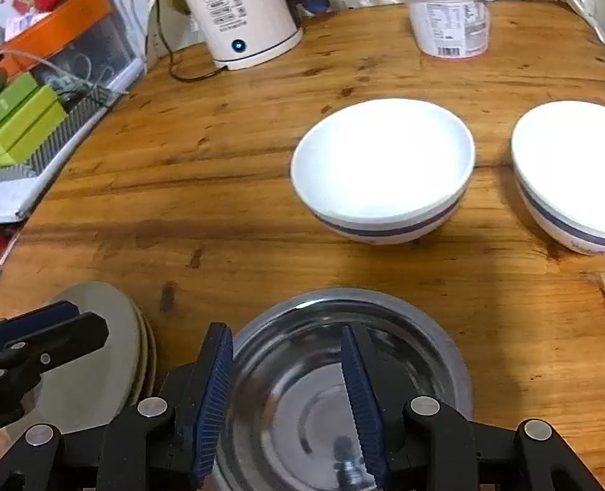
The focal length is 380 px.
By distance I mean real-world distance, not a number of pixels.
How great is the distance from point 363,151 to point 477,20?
9.31 inches

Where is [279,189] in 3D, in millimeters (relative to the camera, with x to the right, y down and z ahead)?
(-19, -46, 317)

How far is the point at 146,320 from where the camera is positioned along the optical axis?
0.270 metres

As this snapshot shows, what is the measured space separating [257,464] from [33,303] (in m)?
0.311

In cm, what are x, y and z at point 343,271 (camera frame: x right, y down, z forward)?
(2.7, 1.7, 25.0)

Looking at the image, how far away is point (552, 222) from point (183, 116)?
43.5 cm

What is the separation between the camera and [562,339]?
0.176 meters

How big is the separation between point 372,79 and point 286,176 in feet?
0.536

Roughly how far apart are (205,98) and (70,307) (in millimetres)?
369

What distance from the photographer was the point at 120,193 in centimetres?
39.5

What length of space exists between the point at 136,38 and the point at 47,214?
0.530m

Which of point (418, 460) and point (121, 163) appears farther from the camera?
point (121, 163)

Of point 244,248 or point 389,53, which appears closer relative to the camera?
point 244,248

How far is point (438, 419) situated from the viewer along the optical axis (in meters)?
0.074

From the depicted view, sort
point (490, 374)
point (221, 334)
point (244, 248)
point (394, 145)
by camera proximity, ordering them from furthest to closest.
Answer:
point (244, 248)
point (394, 145)
point (490, 374)
point (221, 334)

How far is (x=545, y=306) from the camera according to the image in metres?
0.191

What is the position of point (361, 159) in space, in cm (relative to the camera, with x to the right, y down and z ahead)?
(4.0, -5.7, 25.2)

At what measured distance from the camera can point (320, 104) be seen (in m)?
0.380

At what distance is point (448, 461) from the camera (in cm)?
6.1

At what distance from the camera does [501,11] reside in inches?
16.99

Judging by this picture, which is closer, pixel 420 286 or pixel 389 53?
pixel 420 286

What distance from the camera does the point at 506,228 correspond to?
0.230m

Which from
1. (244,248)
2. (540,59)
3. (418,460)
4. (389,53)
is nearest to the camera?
(418,460)
